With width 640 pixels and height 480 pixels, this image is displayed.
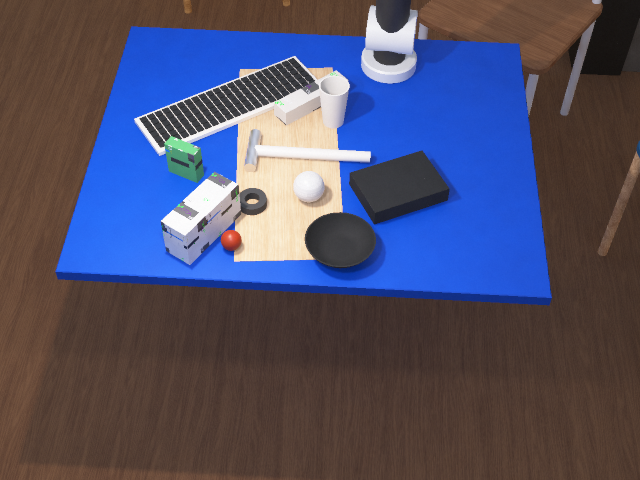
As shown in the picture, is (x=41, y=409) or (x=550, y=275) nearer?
(x=41, y=409)

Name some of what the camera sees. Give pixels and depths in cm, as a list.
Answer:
- cup [333,100]: 202.8 cm

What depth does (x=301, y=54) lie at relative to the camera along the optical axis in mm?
2277

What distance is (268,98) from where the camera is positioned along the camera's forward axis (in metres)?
2.14

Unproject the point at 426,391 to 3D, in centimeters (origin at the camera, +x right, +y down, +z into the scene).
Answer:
(28.6, 40.7, 245.1)

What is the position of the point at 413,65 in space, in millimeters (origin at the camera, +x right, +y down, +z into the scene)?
(226, -422, 2204)

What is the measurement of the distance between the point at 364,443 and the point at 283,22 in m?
1.78

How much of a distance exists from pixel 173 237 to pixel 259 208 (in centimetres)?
20.9

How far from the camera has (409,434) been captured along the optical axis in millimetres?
2369

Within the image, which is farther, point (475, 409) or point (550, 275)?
point (550, 275)

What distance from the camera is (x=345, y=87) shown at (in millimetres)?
2060

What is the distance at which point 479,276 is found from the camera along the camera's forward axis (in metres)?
1.83

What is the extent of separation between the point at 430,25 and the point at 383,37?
67.1cm

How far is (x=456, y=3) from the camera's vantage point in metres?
2.80

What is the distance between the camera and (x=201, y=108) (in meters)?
2.12

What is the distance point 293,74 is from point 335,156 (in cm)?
29.7

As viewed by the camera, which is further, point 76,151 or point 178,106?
point 76,151

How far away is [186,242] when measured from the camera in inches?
70.46
